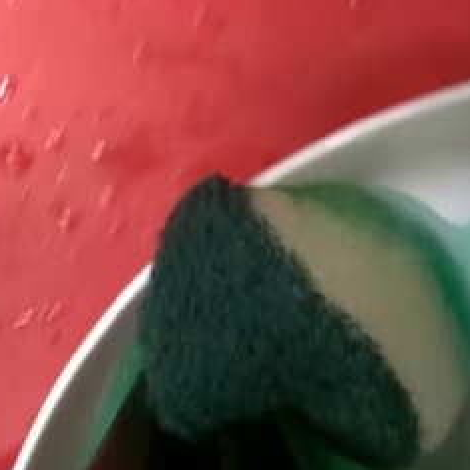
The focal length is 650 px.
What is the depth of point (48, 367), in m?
0.111
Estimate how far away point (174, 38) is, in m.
0.104
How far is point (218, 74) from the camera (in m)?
0.104
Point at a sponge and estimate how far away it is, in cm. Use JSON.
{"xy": [301, 323], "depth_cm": 8.4}
